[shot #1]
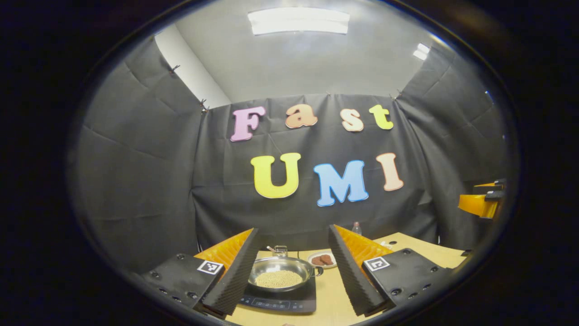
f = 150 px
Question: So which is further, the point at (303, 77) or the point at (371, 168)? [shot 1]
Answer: point at (303, 77)

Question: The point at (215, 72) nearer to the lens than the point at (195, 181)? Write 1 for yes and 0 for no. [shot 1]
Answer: 0

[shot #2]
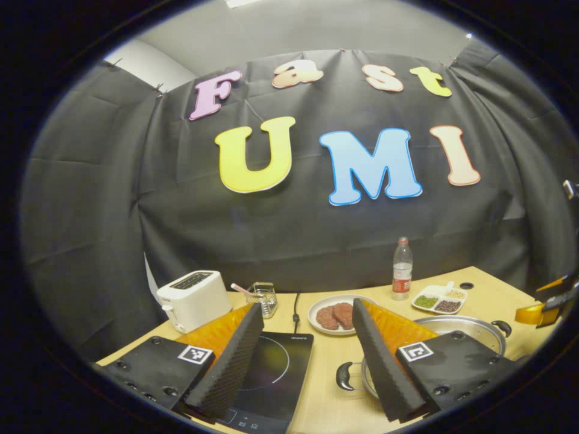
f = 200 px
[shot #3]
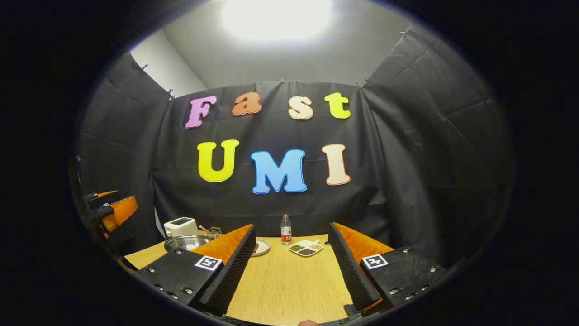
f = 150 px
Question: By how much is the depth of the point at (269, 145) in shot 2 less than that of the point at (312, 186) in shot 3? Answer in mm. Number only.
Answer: 183

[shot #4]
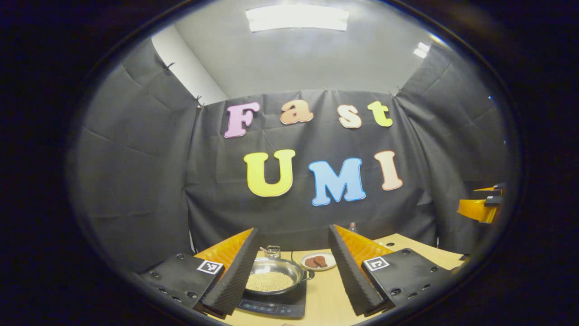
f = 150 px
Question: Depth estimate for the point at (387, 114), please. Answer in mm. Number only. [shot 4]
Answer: 1051

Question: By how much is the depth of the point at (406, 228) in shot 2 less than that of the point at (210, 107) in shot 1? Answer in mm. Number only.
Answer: 710

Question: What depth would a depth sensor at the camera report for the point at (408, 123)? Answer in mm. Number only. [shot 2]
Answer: 601

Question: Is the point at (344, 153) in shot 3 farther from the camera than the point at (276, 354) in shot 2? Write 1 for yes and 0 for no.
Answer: 1

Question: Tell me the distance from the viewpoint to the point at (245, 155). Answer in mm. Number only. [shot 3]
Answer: 937

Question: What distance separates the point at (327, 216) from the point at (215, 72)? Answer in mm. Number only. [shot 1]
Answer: 3050

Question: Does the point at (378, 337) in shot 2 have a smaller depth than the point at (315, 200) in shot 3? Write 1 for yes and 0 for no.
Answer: 1

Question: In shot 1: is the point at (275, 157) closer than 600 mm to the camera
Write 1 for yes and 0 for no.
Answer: 0

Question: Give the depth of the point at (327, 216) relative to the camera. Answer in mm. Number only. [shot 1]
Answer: 890

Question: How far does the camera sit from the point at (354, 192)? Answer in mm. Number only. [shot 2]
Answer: 663

